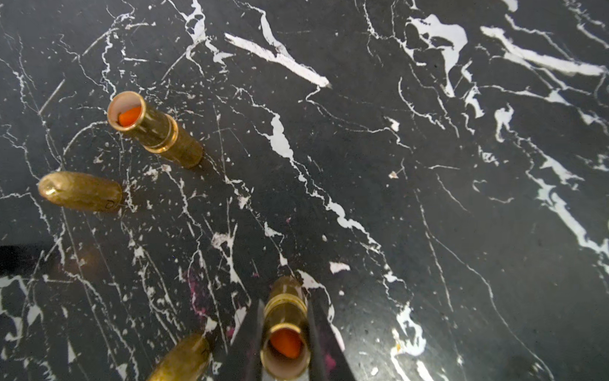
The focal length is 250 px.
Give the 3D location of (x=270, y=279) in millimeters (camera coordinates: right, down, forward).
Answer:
(-20, 47, 140)

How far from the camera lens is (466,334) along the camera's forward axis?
0.450ft

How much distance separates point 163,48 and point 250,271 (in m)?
0.153

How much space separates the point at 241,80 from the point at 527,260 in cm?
19.2

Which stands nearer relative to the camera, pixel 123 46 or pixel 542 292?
pixel 542 292

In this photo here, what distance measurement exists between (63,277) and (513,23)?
0.316 metres

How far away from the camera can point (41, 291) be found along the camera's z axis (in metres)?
0.139

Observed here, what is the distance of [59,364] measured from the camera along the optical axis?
13.4 centimetres

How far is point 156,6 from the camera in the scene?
0.543 ft

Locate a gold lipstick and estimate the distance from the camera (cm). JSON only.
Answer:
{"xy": [284, 345], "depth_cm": 8.3}

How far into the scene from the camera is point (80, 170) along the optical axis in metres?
0.149

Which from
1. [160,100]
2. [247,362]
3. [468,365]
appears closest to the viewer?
[247,362]

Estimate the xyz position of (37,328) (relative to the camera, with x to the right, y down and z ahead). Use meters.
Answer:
(-0.154, 0.074, 0.136)

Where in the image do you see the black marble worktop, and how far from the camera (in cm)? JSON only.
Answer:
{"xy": [441, 189], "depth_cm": 14.7}

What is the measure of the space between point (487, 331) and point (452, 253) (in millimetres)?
38

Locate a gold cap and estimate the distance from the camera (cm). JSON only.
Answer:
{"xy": [178, 369], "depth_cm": 11.3}

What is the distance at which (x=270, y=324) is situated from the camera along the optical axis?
81 mm

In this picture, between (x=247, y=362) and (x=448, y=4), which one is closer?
(x=247, y=362)

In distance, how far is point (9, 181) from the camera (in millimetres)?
148

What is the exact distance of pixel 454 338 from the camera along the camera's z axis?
5.39 inches
